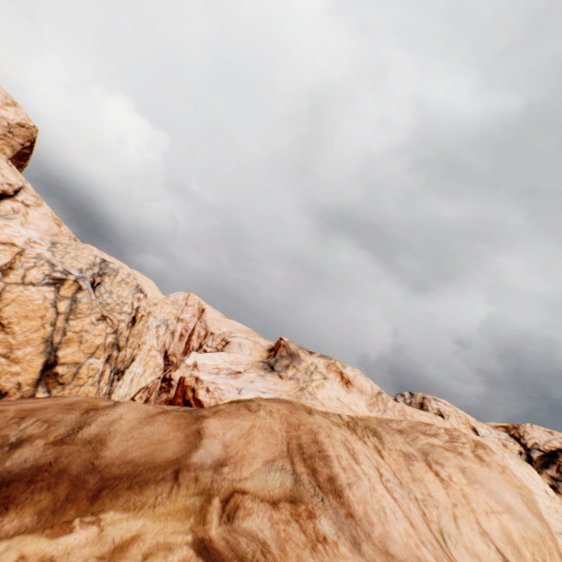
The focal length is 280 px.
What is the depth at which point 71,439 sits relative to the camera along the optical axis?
4199 mm

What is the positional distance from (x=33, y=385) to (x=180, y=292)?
95.1 ft

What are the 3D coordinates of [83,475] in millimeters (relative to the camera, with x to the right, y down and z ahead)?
(-2677, 2642, 3816)

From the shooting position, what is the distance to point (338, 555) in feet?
13.1

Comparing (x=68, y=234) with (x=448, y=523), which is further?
(x=68, y=234)

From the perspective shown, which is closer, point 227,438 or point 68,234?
point 227,438

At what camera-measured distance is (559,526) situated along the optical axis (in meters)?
23.0

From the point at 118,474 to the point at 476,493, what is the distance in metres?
8.14

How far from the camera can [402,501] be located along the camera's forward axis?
5.95 meters

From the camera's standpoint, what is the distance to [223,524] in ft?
13.6

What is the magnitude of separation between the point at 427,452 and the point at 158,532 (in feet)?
25.5

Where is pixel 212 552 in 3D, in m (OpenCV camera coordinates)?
(-0.89, 3.56, 3.68)

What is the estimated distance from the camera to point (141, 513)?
3.76m

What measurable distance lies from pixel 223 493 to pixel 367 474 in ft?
11.3

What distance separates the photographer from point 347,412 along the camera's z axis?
98.2 ft

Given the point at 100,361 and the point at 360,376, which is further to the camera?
the point at 360,376

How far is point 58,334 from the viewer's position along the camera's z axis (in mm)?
26047

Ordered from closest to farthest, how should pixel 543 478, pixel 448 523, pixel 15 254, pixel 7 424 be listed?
pixel 7 424
pixel 448 523
pixel 15 254
pixel 543 478

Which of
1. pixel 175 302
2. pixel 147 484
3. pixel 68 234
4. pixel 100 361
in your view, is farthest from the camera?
pixel 175 302

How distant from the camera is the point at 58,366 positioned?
26250mm

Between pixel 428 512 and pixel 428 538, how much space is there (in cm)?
120

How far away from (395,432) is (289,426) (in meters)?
5.01

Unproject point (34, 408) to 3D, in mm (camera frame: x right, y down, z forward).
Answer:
(-4581, 2376, 5227)
